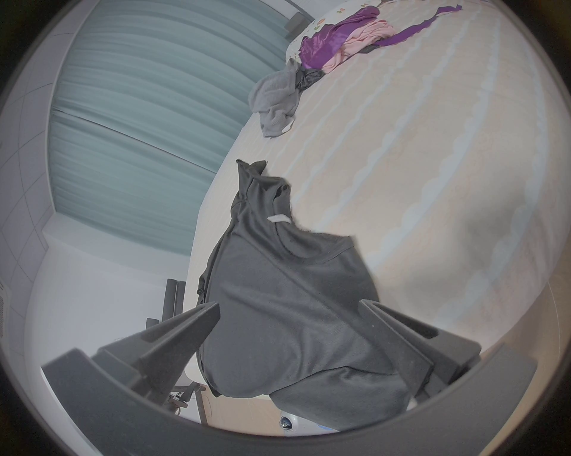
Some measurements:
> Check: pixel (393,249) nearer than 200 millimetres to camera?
Yes
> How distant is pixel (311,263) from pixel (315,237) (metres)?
Around 0.031 metres
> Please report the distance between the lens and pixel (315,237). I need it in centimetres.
Around 18.0 centimetres
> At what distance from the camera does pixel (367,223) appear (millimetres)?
Around 141 millimetres
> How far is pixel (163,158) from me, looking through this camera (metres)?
Around 1.257 metres
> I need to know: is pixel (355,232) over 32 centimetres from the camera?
No
